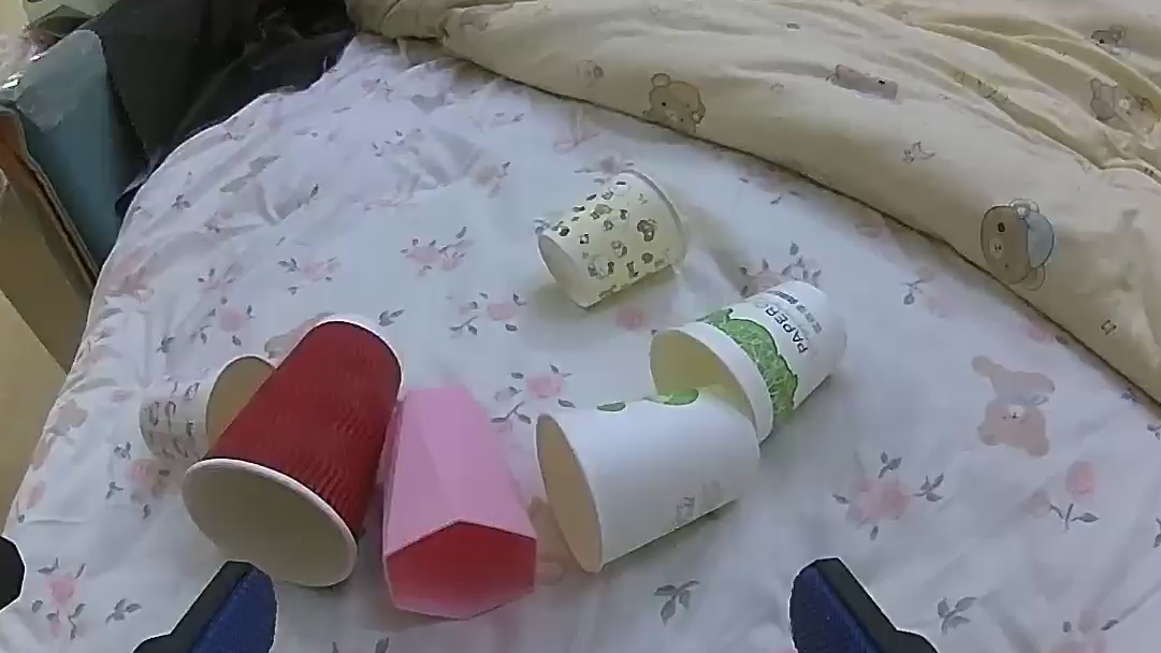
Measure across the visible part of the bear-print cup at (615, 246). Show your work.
Real span ≈ 6.3 cm
Edges: (591, 192), (633, 286)
Span in the image = sqrt((633 - 591)^2 + (286 - 192)^2) = 103 px
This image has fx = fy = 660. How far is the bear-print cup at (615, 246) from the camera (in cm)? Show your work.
Depth = focal length * real span / span in the image = 660 * 6.3 / 103 = 40.4 cm
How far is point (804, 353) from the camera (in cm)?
29.0
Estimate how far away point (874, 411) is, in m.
0.304
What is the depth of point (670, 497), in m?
0.257
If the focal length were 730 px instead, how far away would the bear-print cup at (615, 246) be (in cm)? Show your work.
Depth = focal length * real span / span in the image = 730 * 6.3 / 103 = 44.7 cm
